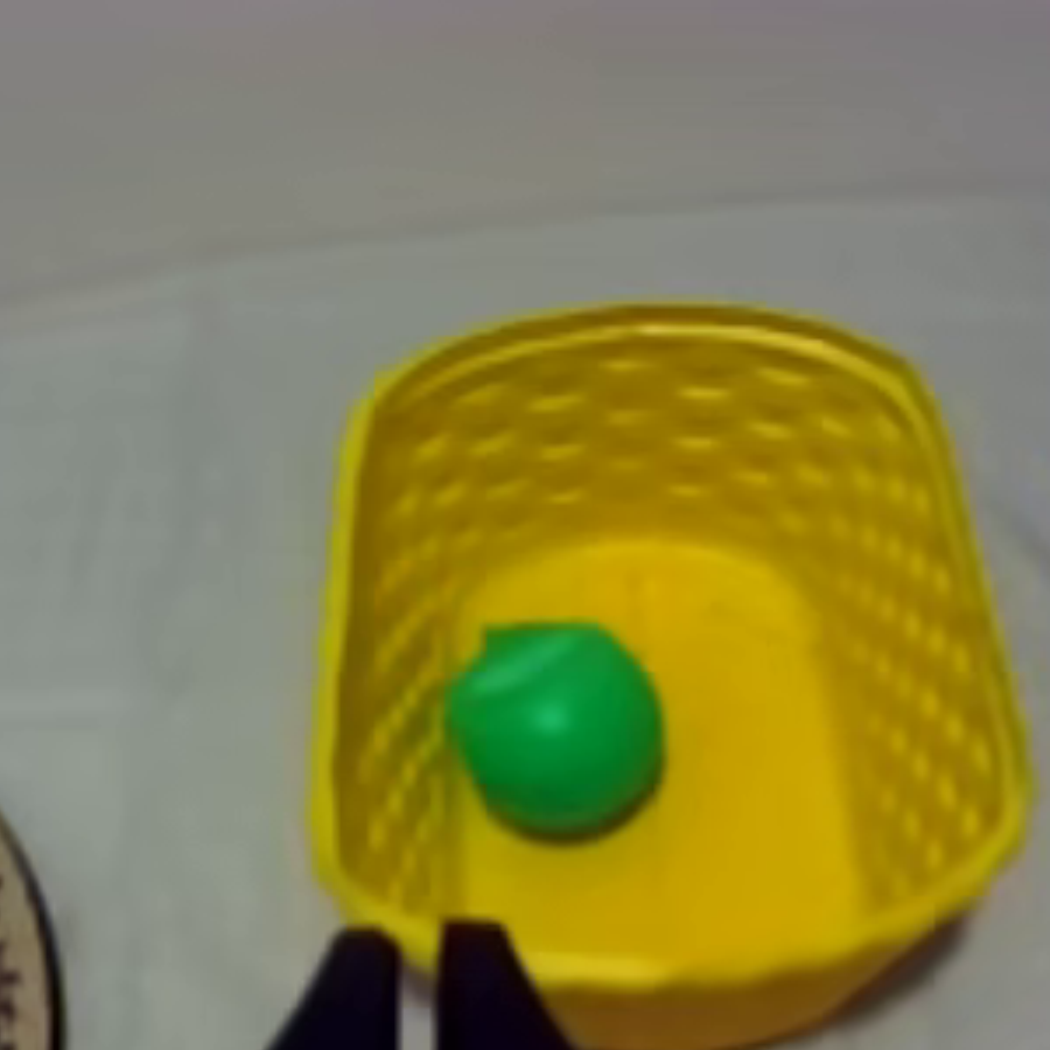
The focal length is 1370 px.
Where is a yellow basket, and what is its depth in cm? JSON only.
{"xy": [656, 474], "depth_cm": 45.6}
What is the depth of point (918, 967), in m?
0.392
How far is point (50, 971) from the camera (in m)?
0.411
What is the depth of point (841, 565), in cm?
44.2
